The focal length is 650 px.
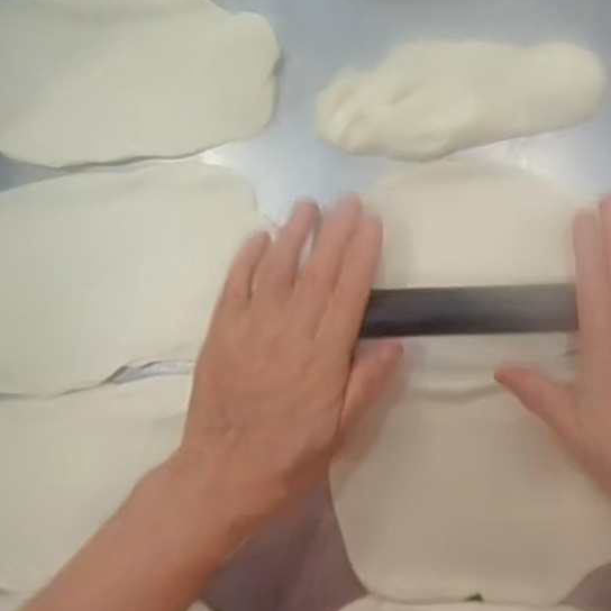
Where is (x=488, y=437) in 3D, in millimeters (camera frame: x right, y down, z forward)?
(104, 73, 367)

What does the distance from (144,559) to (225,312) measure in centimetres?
11.2

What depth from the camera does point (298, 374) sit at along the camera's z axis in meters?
0.341

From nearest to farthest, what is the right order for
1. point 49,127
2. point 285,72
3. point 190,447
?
point 190,447 → point 285,72 → point 49,127

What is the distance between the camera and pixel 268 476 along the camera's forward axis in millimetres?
332

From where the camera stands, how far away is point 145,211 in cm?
41.5

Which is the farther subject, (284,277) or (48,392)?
(48,392)

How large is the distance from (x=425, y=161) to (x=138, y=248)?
0.175 meters

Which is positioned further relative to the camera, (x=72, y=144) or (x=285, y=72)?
(x=72, y=144)

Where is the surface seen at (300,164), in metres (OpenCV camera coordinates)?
(-0.001, -0.087, 0.401)

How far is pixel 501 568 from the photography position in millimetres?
358

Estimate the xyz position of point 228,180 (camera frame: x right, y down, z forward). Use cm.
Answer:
(-4.3, -7.6, 40.2)

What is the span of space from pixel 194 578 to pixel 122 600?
0.028 metres

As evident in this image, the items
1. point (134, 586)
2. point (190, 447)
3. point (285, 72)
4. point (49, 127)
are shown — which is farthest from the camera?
point (49, 127)

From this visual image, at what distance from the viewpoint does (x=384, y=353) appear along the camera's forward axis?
0.347 metres

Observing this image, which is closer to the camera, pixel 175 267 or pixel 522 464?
pixel 522 464

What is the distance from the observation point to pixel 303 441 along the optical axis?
0.337 metres

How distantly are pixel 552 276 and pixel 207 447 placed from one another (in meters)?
0.199

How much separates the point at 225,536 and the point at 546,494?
0.543ft

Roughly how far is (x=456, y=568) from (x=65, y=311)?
0.845 feet

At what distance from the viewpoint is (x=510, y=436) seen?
0.364 meters

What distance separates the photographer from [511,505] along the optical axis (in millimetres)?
361

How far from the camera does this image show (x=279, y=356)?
0.344m
